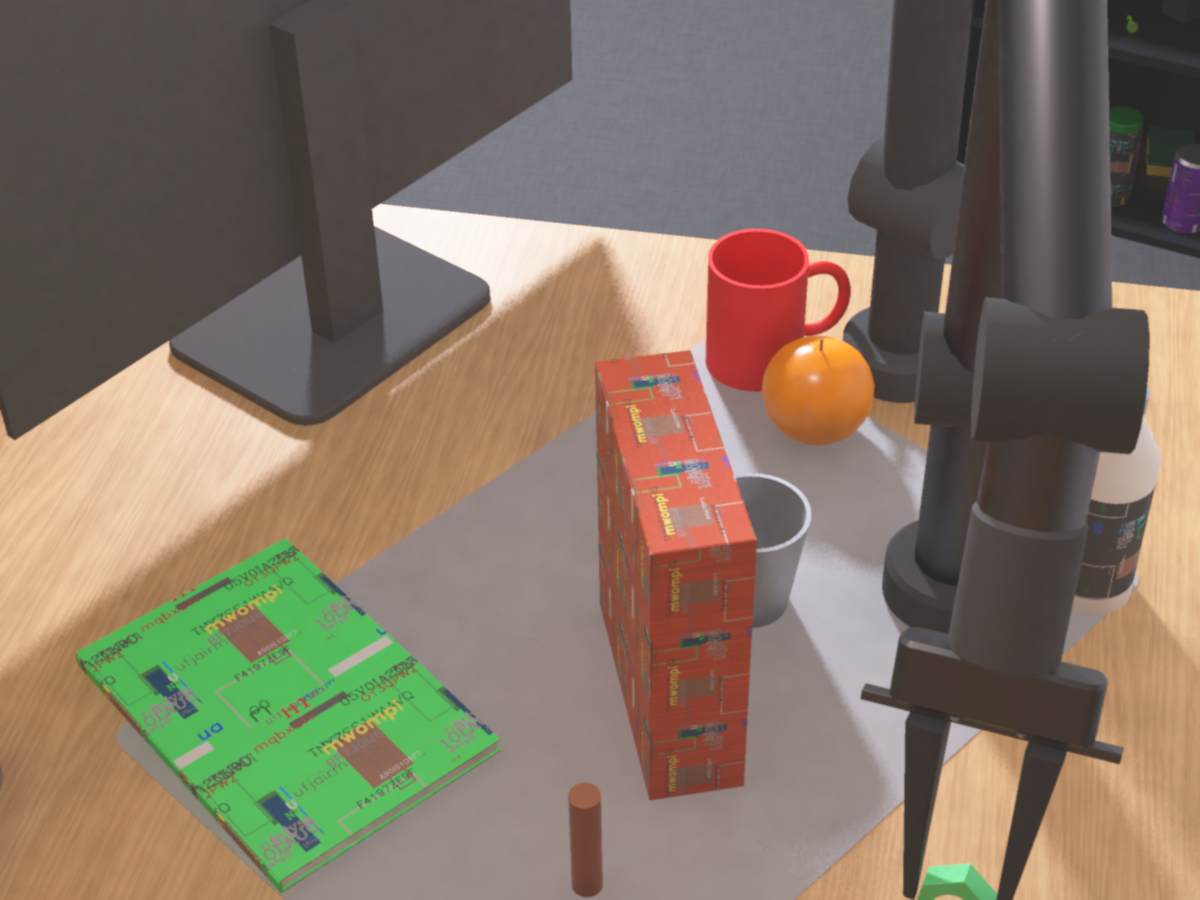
Which is nearest the camera out of the monitor near (240, 184) and the box near (674, 573)?
1. the monitor
2. the box
2
How far apart, point to point, are the cylinder near (585, 839) and the monitor near (240, 184)?
1. 214 cm
2. 57 cm
3. 110 cm
4. 29 cm
2
Between the cylinder near (585, 839) and the mug near (761, 311), which is further from where the shot was taken?
1. the cylinder
2. the mug
2
which is deeper pixel (384, 210) or pixel (731, 303)
1. pixel (731, 303)
2. pixel (384, 210)
2
I'd like the distance from the camera to pixel (1064, 233).
1. 93 cm
2. 180 cm
1
Which is closest to the camera between pixel (606, 610) and pixel (395, 176)?
1. pixel (395, 176)
2. pixel (606, 610)
2
please estimate depth for pixel (92, 222)
1. 67 cm
2. 132 cm
2
